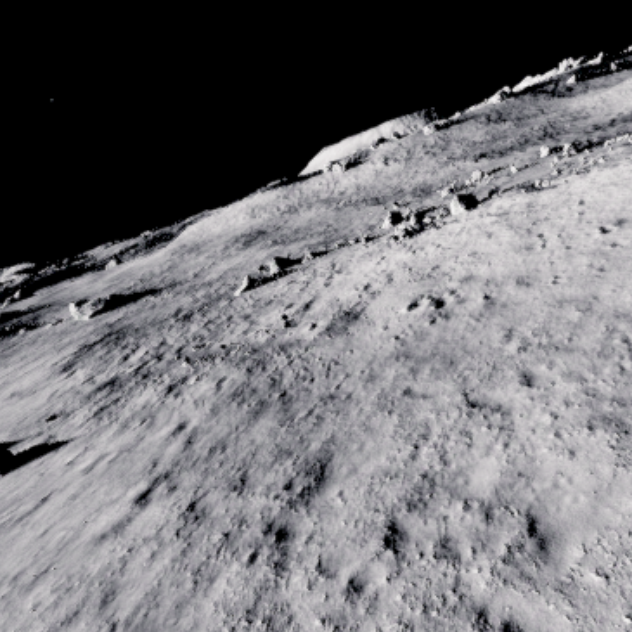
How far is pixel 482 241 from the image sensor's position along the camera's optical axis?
21.8 metres

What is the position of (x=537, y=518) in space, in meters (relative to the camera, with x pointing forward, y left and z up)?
(7.48, -2.76, -2.47)

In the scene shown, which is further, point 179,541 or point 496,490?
point 179,541

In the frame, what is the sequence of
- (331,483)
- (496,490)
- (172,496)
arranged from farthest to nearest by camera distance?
1. (172,496)
2. (331,483)
3. (496,490)

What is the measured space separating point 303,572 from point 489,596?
2.69m

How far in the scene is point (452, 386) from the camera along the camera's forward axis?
11.7 metres

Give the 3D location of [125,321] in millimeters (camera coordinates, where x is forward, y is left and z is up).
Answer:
(52391, 18033, -252)

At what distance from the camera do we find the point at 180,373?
23.3 m

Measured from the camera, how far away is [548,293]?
13849mm

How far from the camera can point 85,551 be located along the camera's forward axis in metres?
11.5

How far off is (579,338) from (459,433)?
3312mm

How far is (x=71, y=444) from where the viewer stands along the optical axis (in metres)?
19.6

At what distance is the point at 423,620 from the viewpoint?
6.84m

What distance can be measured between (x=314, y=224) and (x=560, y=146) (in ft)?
108

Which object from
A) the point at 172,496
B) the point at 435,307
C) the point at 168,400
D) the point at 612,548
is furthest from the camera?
the point at 168,400

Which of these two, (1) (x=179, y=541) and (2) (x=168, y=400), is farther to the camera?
(2) (x=168, y=400)

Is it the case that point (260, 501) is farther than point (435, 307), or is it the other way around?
point (435, 307)

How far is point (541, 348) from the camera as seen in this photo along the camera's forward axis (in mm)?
11501

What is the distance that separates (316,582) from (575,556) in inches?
131

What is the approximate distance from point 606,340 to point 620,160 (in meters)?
16.4

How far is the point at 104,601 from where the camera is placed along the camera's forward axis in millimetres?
9651

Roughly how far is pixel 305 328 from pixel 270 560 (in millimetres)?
12890

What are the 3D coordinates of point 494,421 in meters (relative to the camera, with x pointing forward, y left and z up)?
(9.88, -3.01, -1.72)
